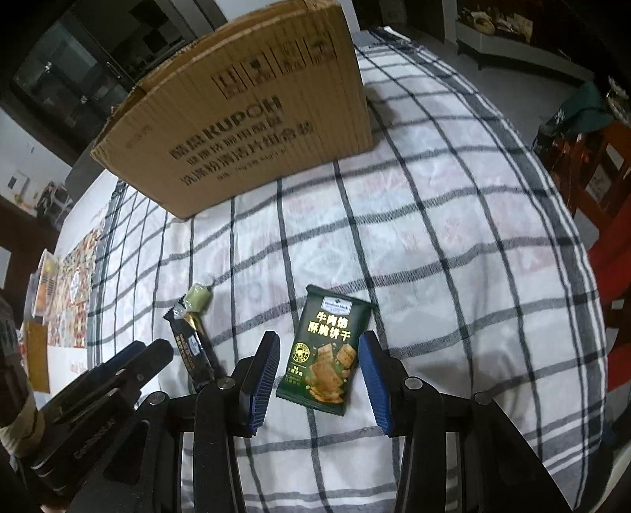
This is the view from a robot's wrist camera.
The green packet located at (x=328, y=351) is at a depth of 158 mm.
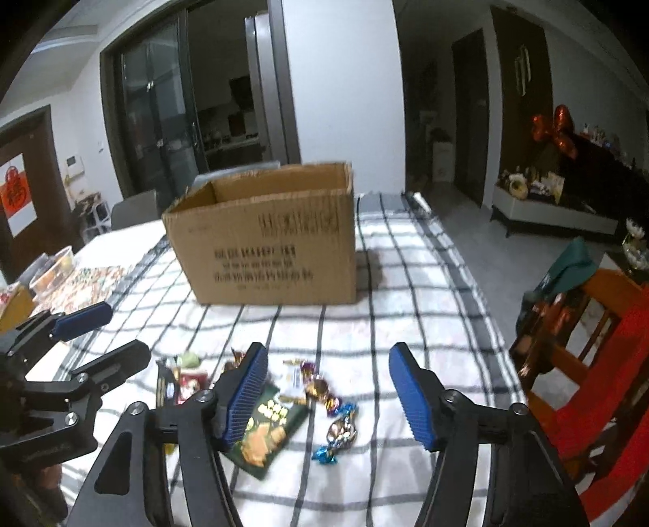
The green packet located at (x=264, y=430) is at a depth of 184 mm.
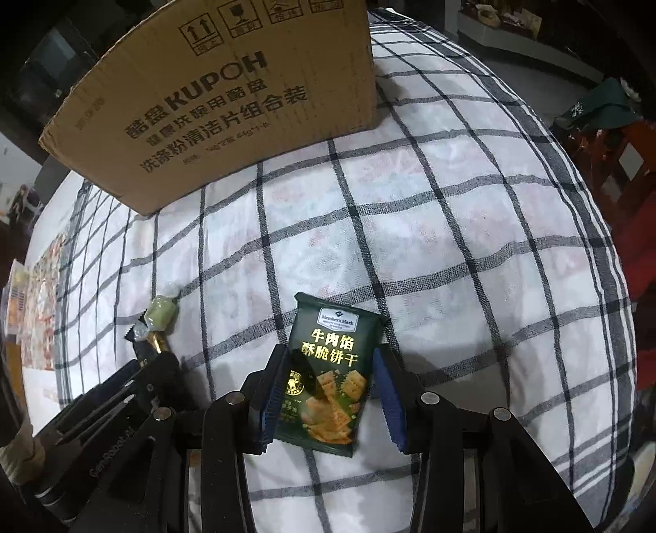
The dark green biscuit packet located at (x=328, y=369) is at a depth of 124 mm.
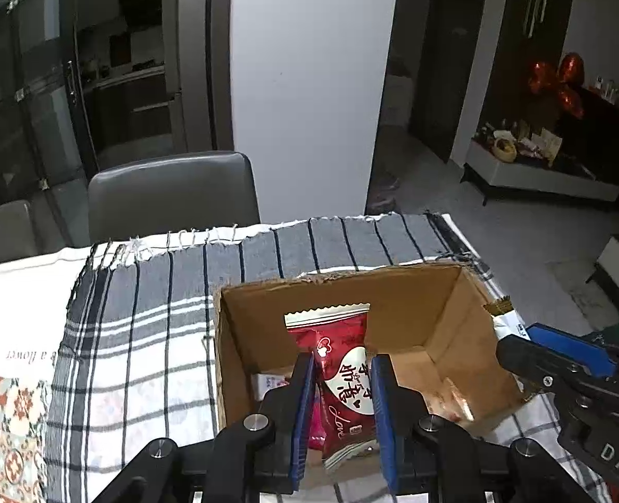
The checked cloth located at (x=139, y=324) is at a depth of 402 mm.
